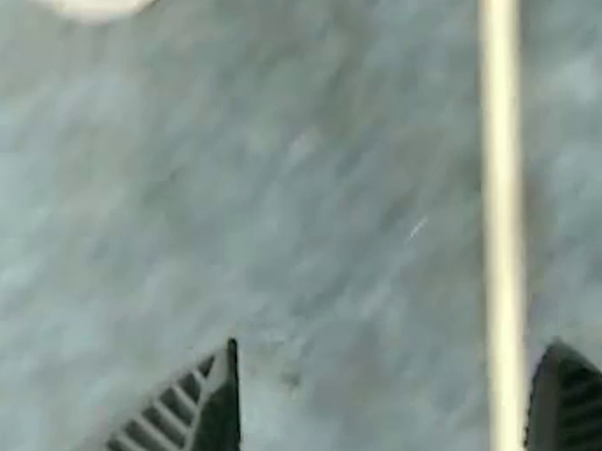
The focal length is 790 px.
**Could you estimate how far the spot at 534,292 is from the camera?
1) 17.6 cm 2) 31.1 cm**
1) 17.6 cm

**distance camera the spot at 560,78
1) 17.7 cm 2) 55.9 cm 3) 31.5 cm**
1) 17.7 cm

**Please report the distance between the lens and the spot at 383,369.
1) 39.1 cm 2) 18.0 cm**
2) 18.0 cm

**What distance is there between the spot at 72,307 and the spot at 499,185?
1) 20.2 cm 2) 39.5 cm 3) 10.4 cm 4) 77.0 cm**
3) 10.4 cm

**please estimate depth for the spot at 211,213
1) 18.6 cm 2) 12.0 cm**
1) 18.6 cm

